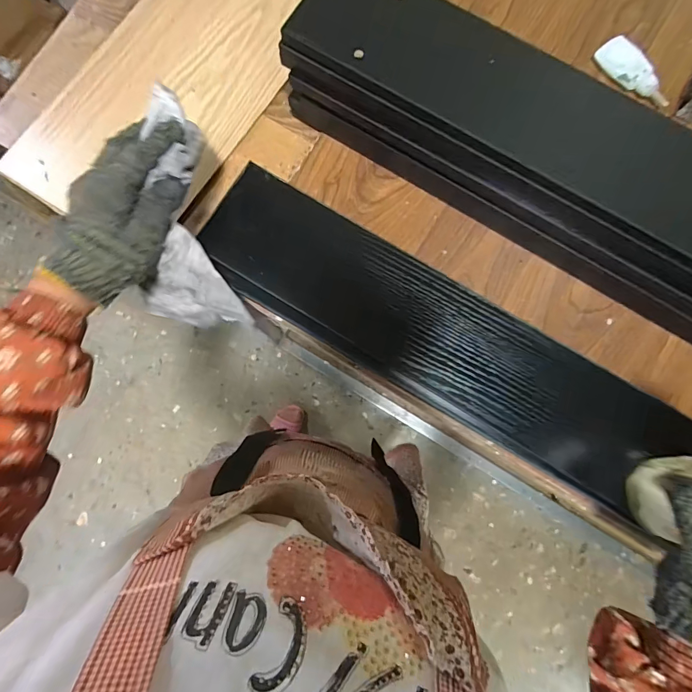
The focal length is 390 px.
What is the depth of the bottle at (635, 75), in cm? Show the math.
Edge pixels: (600, 46), (669, 104)
Real size ≈ 9.7 cm
Size in pixels = √((669 − 600)² + (104 − 46)²) = 90 px
Depth = focal length × real size ÷ size in pixels = 390 × 9.7 ÷ 90 = 42.0 cm
